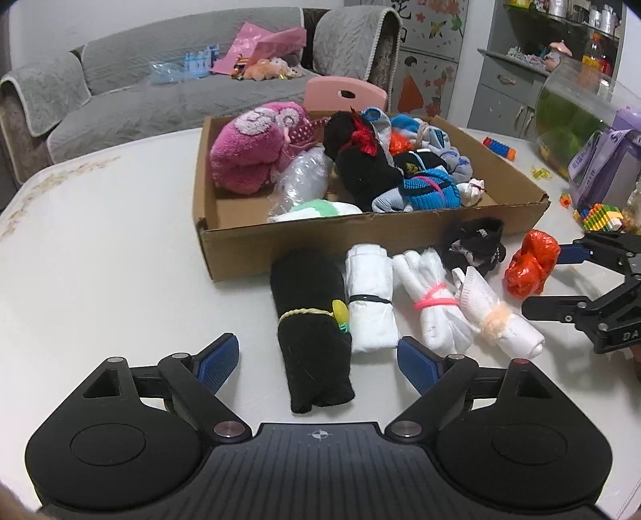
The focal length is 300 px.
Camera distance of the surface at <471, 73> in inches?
roughly 43.6 in

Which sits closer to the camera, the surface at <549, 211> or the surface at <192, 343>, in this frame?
the surface at <192, 343>

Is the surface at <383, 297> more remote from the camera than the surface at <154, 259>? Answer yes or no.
no

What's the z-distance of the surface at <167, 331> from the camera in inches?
roughly 6.5 in

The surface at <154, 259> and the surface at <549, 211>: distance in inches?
roughly 18.4 in

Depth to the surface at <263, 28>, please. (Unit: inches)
roughly 43.0 in

